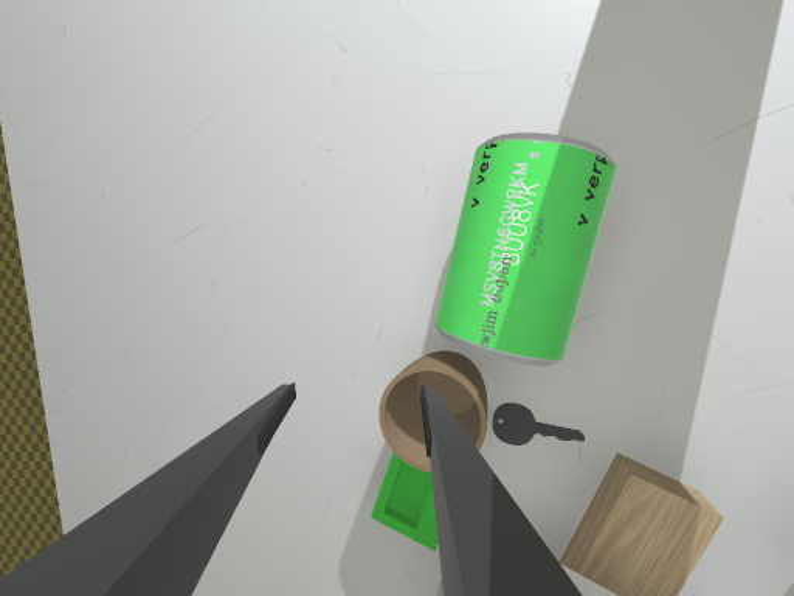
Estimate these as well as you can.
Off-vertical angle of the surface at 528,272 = 82°
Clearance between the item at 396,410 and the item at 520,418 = 12 millimeters
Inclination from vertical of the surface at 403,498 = 90°
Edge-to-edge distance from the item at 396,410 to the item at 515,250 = 13 millimeters
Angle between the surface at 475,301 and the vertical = 65°
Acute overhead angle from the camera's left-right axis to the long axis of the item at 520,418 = 6°
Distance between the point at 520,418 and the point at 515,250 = 129 millimeters
